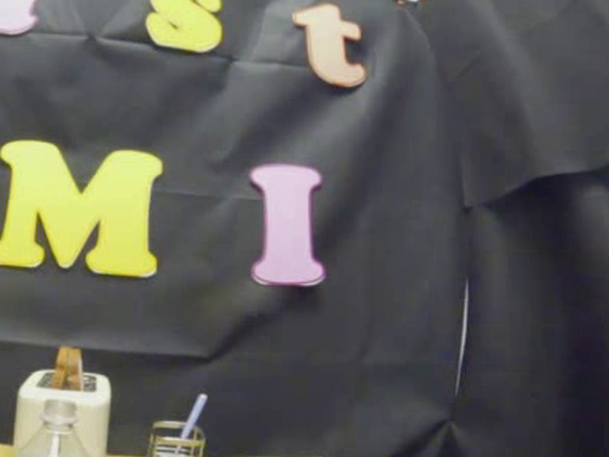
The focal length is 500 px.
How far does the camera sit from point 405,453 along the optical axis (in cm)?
100.9

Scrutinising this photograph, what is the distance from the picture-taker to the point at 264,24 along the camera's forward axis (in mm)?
1173

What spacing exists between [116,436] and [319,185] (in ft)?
2.39

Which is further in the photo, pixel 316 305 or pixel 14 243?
pixel 316 305

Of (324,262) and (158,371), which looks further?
(324,262)

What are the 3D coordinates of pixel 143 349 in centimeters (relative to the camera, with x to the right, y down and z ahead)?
(-29.9, 26.6, 89.1)

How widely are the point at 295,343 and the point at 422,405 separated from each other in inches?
13.75

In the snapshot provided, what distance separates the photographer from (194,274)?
0.97 meters

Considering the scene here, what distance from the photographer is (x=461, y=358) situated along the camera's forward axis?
1078 millimetres

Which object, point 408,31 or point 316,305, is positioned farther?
point 408,31

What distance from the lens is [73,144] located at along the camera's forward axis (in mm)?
920

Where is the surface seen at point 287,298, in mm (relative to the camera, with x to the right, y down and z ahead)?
(-33, 161, 1029)

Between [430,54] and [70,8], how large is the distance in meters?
0.92

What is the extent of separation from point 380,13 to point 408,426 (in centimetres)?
117.2

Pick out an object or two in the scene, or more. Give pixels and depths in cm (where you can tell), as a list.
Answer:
- small glass (174, 456)
- white toaster (95, 408): 59.0 cm

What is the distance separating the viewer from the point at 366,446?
3.289 feet

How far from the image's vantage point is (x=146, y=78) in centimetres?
100.8

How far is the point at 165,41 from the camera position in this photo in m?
1.04
